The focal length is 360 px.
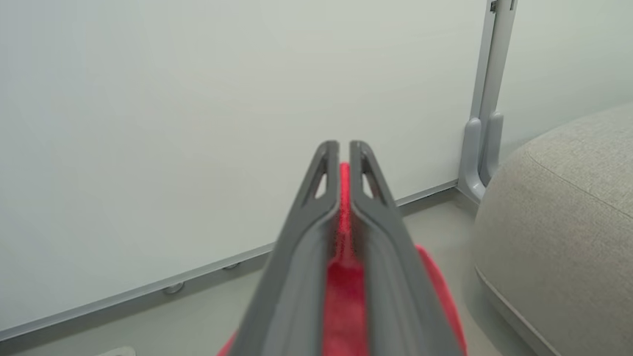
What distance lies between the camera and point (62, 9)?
15.46 inches

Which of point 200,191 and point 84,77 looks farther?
point 200,191

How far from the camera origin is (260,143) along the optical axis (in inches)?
23.13

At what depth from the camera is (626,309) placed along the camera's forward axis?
360mm

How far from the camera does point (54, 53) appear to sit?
1.358 ft

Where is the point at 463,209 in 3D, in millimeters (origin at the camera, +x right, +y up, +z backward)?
(356, -76, -858)

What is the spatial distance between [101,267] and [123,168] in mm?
182

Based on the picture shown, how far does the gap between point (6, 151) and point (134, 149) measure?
0.147 m

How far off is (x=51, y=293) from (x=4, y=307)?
64mm

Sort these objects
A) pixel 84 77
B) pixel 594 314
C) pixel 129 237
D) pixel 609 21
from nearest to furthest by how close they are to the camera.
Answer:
pixel 594 314 < pixel 84 77 < pixel 129 237 < pixel 609 21

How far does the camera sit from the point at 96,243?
56.9 cm

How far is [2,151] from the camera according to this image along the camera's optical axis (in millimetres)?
450

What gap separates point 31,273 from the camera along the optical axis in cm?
55.2

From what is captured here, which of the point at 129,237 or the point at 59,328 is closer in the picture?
the point at 129,237

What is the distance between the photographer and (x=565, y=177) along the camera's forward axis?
426 mm

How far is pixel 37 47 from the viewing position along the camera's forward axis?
0.404m

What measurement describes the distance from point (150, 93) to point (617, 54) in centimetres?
107.8

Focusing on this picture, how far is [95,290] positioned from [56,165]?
23.5 centimetres

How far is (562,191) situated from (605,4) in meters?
0.626

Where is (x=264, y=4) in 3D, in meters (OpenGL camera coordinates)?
(-0.072, 0.241, -0.473)

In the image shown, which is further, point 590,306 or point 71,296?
point 71,296

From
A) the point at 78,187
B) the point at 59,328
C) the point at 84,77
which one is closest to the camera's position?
the point at 84,77

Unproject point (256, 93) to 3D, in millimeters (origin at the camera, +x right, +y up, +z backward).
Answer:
(-89, 130, -540)
